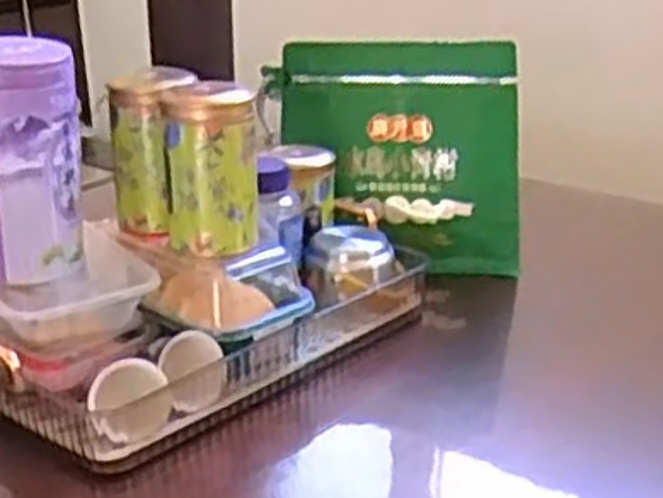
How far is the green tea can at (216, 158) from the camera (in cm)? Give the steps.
Opposite edges: (208, 80), (216, 259)
Actual size ≈ 12.9 cm
Apparent size = √((216 - 208)² + (259 - 80)²) = 179 px
Focal length ≈ 1060 px
Depth = focal length × actual size / apparent size = 1060 × 12.9 / 179 = 76.4 cm
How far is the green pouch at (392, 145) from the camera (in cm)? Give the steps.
Opposite edges: (265, 90), (518, 90)
Actual size ≈ 23.9 cm
Apparent size = 518 - 265 = 253 px
Depth = focal length × actual size / apparent size = 1060 × 23.9 / 253 = 100.1 cm
